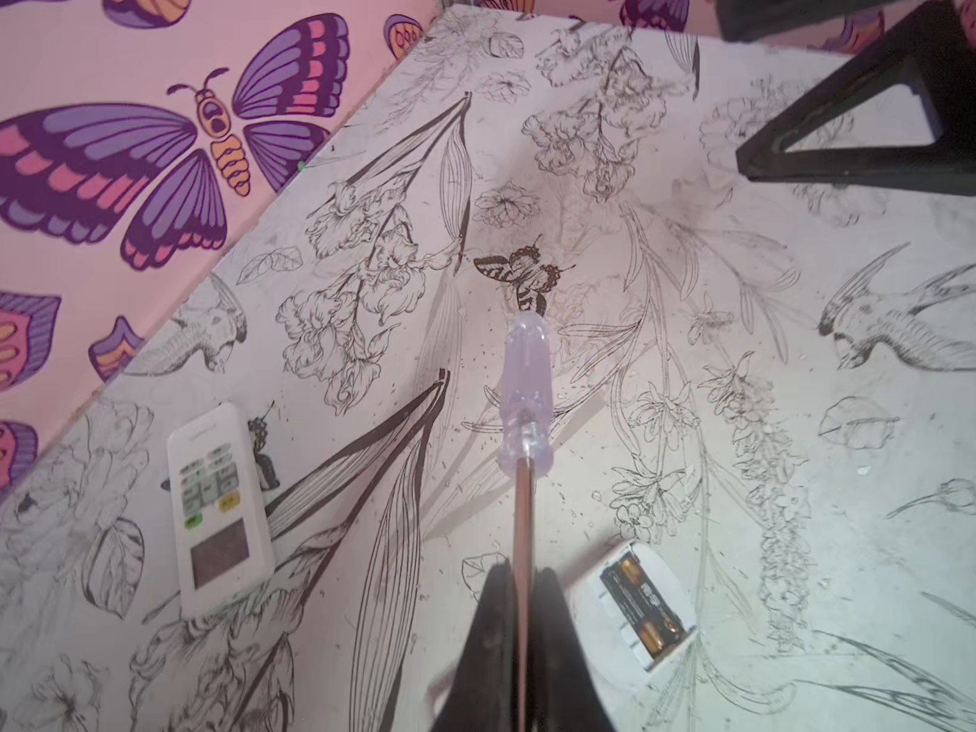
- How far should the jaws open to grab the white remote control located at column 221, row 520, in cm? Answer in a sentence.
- The width across the white remote control located at column 221, row 520 works out to 6.3 centimetres.
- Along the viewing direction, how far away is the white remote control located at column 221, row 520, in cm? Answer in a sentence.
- Seen from the camera, the white remote control located at column 221, row 520 lies at a depth of 27.8 centimetres.
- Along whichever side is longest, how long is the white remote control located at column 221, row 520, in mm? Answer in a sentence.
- Along its longest axis, the white remote control located at column 221, row 520 measures 127 millimetres.
